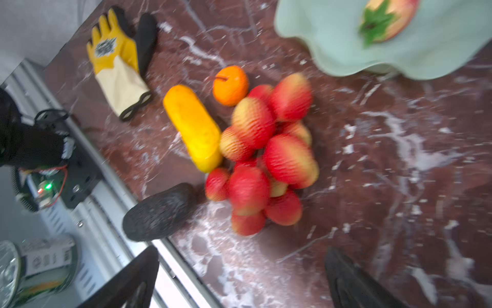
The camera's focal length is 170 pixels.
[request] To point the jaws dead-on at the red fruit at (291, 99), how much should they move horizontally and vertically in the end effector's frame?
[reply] right 0.043 metres; up 0.062 metres
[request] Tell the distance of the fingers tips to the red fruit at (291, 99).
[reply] 0.110 metres
